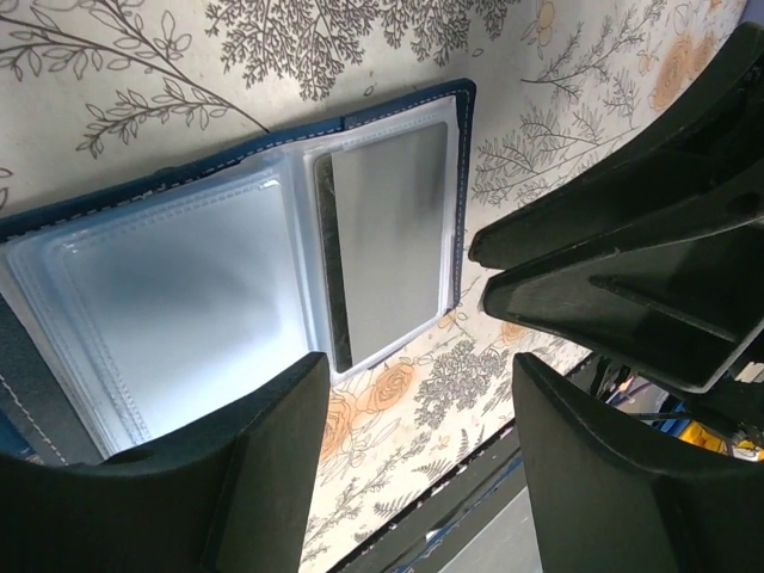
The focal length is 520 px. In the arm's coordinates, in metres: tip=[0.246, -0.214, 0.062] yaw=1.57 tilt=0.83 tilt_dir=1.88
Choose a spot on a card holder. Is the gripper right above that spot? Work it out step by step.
Card holder: at (277, 253)
Spot straight below the gripper: (335, 296)
Offset right in the image ≈ -0.017 m
Offset up in the image ≈ 0.023 m
Image right, in the arm's axes = (cos(yaw), sin(yaw)) = (cos(1.57), sin(1.57)) = (0.001, 1.000)
Image up, in the arm's axes = (-sin(yaw), cos(yaw)) = (-1.000, 0.001)
Move = offset right * image right + offset up * image up = -0.017 * (0.001, 1.000) + 0.023 * (-1.000, 0.001) = (-0.023, -0.017) m
Goal = tip + move = (0.246, -0.214) + (-0.023, -0.017) = (0.223, -0.231) m
Length of the move = sqrt((-0.023)^2 + (-0.017)^2) = 0.029 m
Lined up (within 0.02 m)? 0.029 >= 0.02, so no
